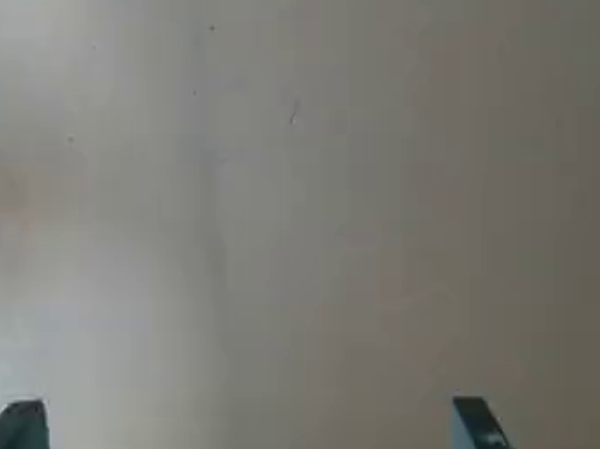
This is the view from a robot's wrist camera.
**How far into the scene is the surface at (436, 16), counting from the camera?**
55 cm

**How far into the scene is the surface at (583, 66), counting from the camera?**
56 cm

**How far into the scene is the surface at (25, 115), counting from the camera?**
58 cm

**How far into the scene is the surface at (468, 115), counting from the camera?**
57 cm

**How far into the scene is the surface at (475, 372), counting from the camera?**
62 cm

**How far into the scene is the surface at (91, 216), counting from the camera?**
60 cm

